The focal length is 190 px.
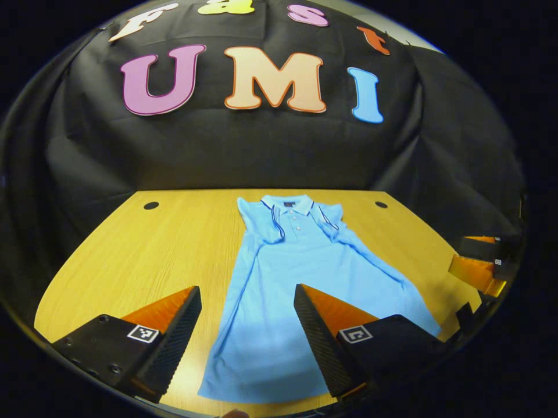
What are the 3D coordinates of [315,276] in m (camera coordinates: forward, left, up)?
(0.322, -0.072, -0.142)

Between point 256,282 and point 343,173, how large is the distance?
0.597 meters

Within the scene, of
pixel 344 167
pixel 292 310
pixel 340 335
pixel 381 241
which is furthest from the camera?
pixel 344 167

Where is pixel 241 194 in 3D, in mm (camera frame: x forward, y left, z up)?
(634, 129, 59)

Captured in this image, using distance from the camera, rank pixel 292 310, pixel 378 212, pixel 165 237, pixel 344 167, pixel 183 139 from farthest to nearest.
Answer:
pixel 344 167, pixel 378 212, pixel 183 139, pixel 165 237, pixel 292 310

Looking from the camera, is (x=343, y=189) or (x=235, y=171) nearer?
(x=235, y=171)

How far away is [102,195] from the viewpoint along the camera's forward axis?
0.478 meters

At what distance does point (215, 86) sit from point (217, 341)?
696mm

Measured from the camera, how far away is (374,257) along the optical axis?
0.363m

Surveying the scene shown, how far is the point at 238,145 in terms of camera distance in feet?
1.861

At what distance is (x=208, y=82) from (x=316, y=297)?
64.2cm

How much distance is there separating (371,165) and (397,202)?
21.5cm

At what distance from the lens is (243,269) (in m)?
0.312

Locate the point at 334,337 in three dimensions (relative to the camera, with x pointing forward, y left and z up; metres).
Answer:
(0.070, -0.032, -0.072)

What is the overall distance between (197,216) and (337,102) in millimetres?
639

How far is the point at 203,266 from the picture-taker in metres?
0.314

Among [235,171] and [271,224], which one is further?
[235,171]

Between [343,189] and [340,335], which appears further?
[343,189]

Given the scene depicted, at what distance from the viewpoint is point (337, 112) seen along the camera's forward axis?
0.559 metres

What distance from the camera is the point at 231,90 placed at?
0.454 metres

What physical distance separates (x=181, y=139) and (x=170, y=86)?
220mm

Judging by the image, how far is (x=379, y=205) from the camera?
2.142 ft

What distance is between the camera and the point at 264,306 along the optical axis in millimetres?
252
